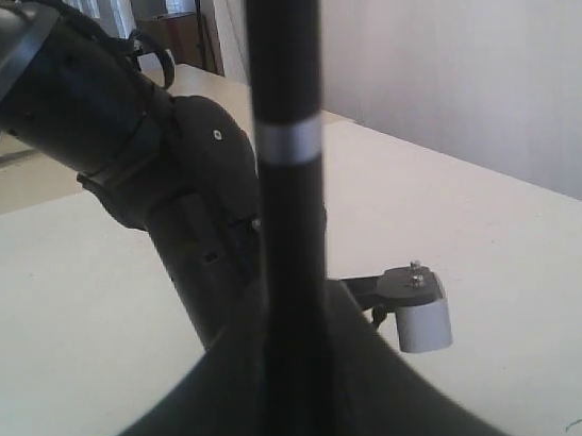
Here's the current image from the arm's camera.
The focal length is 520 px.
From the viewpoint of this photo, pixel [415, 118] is 40.9 in away.
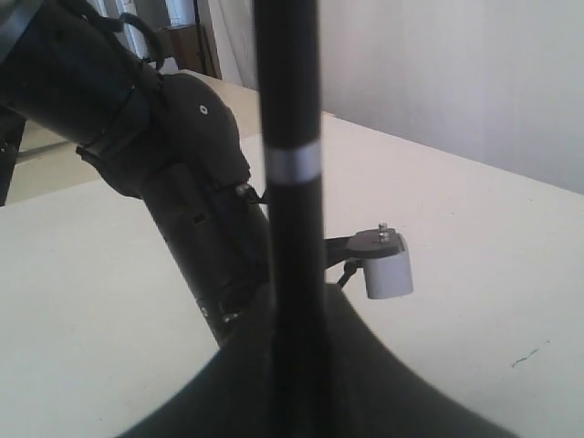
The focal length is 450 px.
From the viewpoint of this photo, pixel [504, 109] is 28.5 in away.
